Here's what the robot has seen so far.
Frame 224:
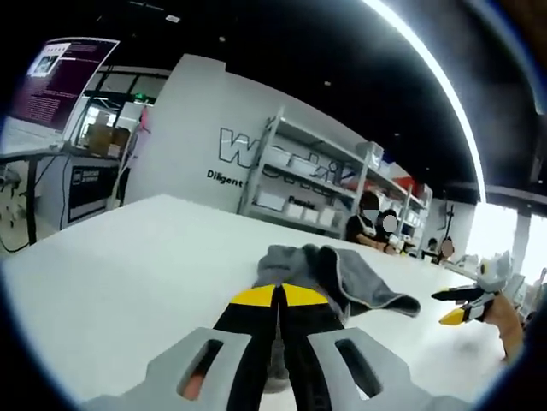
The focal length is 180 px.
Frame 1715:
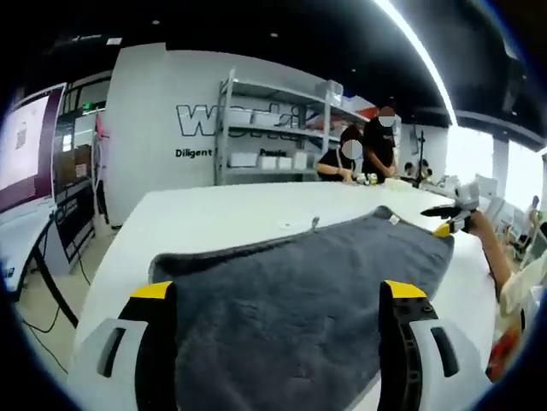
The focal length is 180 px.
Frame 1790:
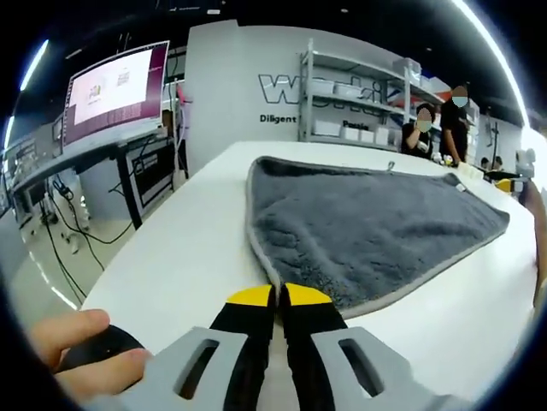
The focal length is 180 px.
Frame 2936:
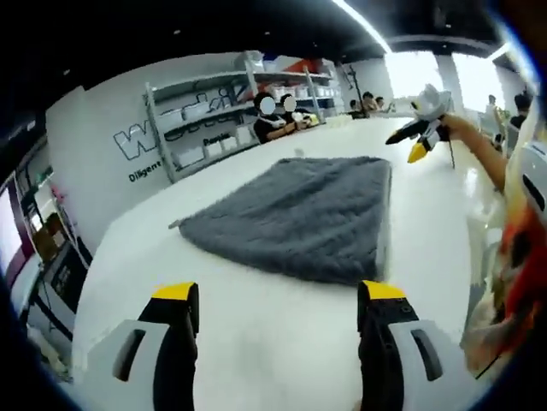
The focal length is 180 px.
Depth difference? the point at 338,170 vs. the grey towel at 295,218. 0.10 metres
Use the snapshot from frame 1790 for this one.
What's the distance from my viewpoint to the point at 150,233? 0.19 metres
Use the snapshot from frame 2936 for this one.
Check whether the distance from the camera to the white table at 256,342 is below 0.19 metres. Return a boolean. true
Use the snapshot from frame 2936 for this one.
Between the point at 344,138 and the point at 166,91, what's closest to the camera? the point at 344,138
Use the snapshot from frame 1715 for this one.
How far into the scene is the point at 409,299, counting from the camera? 0.07 metres
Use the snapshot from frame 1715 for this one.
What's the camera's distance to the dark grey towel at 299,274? 0.29 metres
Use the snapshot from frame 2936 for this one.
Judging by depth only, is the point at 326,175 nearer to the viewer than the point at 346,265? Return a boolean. false
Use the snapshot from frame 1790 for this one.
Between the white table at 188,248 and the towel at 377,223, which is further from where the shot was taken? the towel
